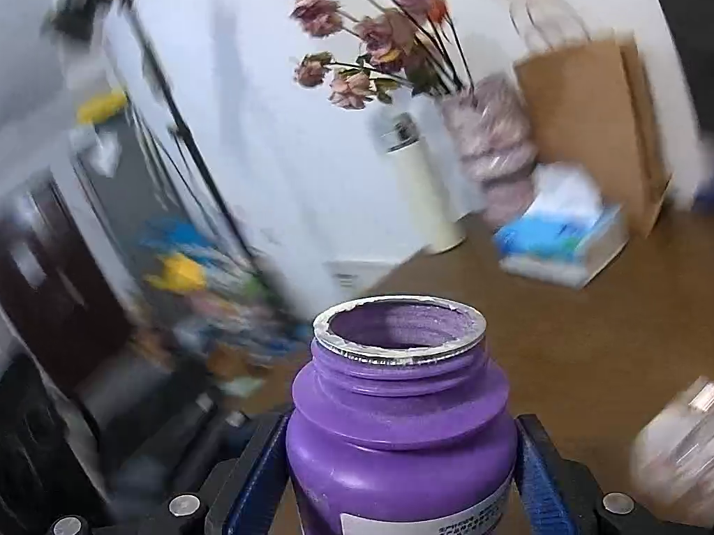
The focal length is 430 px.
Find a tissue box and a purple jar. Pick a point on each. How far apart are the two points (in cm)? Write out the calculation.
Tissue box: at (564, 253), depth ≈ 45.1 cm
Purple jar: at (401, 430), depth ≈ 8.7 cm
Gap in the image plane ≈ 20.1 cm
Depth gap = 45.1 − 8.7 = 36.4 cm
Straight-line distance = √(gap in the image plane² + depth gap²) = √(20.1² + 36.4²) = 41.6 cm
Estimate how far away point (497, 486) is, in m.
0.094
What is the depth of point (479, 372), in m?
0.097
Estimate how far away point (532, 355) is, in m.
0.396
